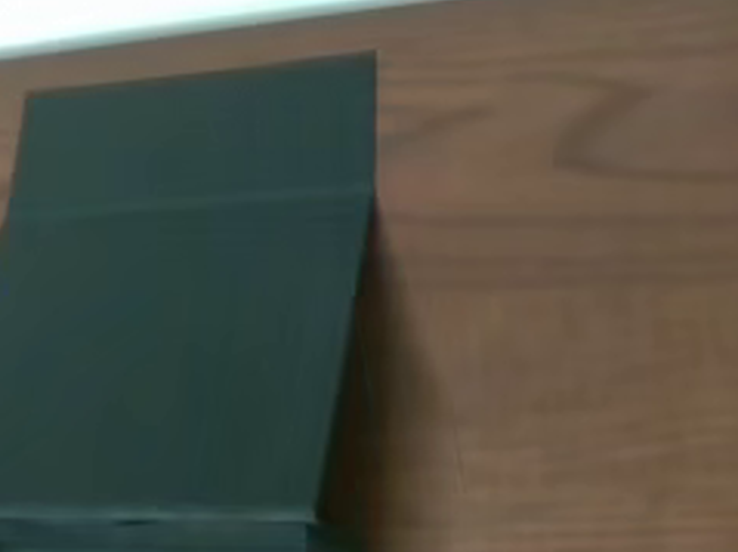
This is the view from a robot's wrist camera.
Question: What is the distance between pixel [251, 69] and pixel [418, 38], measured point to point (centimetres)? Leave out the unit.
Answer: 8.9

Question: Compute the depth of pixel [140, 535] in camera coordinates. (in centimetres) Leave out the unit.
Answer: 38.5

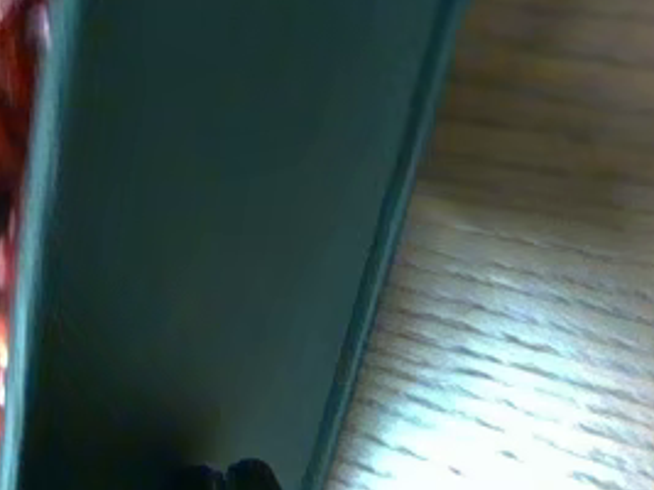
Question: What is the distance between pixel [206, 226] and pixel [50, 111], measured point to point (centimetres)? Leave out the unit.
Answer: 2.5

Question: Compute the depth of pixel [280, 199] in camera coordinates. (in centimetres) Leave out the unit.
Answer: 9.3

